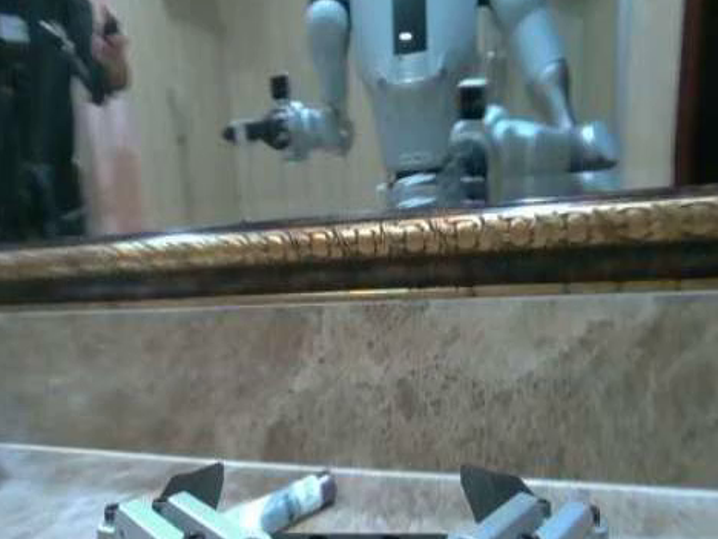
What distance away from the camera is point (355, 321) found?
43.6 cm

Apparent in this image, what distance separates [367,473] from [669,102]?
5.339 ft

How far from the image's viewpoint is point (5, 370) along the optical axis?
1.733 feet

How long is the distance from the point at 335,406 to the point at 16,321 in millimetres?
361

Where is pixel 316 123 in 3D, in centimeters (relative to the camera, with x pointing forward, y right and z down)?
(121.9, -10.5, -26.1)

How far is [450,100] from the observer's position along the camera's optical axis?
116.5 centimetres

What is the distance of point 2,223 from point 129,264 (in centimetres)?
115.9

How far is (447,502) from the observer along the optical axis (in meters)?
0.416

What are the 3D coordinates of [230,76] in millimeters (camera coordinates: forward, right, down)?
(2927, -756, -844)

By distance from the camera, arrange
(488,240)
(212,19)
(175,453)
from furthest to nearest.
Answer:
(212,19) → (175,453) → (488,240)

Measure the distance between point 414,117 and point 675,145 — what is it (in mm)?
755

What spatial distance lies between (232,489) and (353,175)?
2.438m

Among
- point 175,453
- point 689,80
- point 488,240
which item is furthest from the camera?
point 689,80

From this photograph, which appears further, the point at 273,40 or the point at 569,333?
the point at 273,40

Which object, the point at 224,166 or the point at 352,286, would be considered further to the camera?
the point at 224,166

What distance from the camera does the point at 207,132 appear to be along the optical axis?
8.688ft

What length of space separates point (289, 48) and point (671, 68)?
187.2 centimetres

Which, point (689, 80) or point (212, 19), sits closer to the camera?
point (689, 80)

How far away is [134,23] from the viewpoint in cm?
209.0

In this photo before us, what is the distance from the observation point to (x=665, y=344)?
0.391 metres

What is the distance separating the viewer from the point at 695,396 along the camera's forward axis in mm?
392

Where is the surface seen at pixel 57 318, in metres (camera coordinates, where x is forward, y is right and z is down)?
(0.500, -0.320, 0.039)

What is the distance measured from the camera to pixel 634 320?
393 mm
